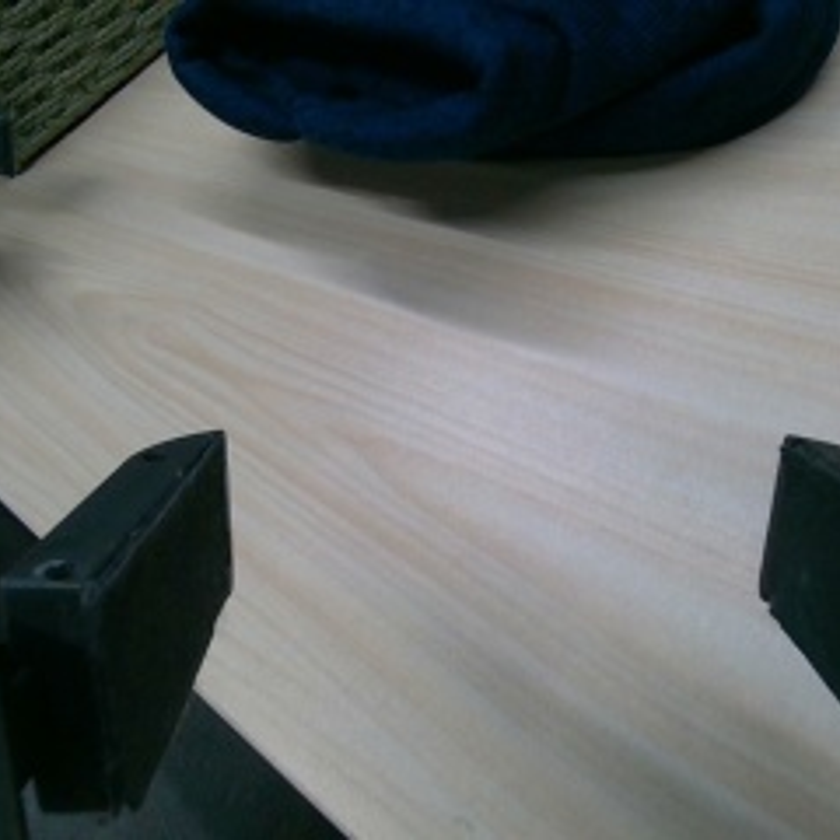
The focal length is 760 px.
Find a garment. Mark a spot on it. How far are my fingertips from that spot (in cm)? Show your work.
Where the fingertips would meet: at (482, 464), depth ~ 11.2 cm
Garment: at (505, 57), depth ~ 16.7 cm
Ahead = object depth - fingertip depth = 16.7 - 11.2 = 5.5 cm
Right of the fingertips ~ 1.0 cm
Down from the fingertips ~ -8.6 cm
Total distance = sqrt(ahead**2 + right**2 + down**2) = sqrt(5.5**2 + 1.0**2 + (-8.6)**2) = 10.3 cm
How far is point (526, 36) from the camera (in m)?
0.172
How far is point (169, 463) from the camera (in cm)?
8.7
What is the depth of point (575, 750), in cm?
13.0
